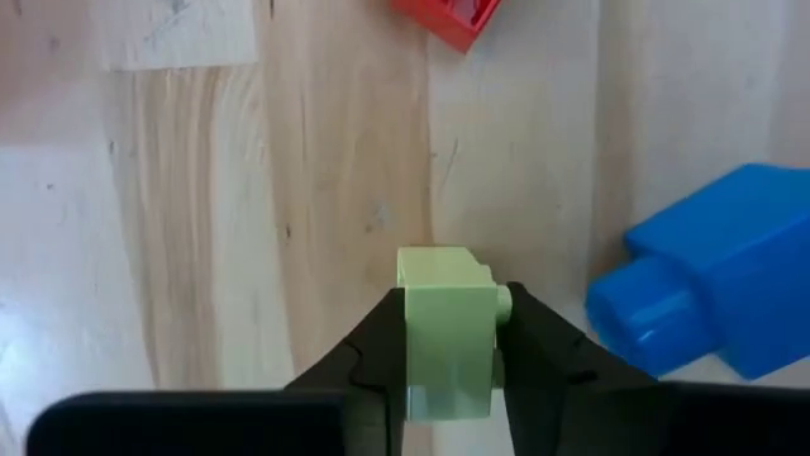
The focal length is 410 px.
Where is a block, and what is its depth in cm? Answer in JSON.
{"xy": [446, 332], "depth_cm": 8.7}
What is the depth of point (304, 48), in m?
0.103
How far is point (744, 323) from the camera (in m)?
0.084
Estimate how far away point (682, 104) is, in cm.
10.6
